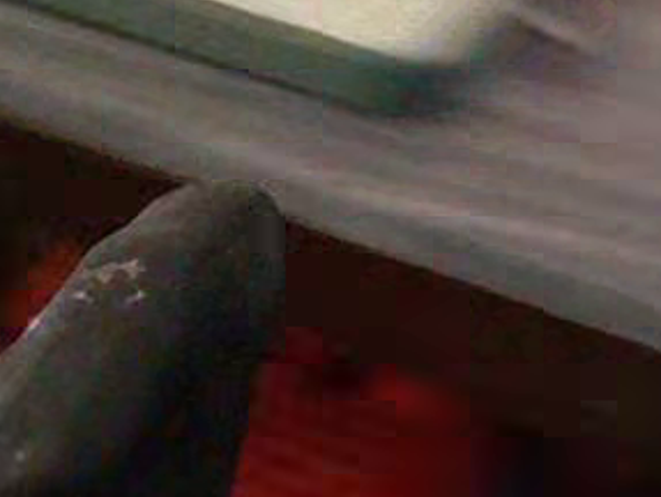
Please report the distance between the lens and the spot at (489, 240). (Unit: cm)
About 20.9 cm.
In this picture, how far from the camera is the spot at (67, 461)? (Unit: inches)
About 2.4 in.
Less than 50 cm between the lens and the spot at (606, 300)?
Yes.
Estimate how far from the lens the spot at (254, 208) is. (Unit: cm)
About 9.4 cm.
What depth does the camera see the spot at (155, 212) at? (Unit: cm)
About 8.8 cm.
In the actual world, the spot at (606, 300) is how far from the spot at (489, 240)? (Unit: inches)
About 1.2 in.
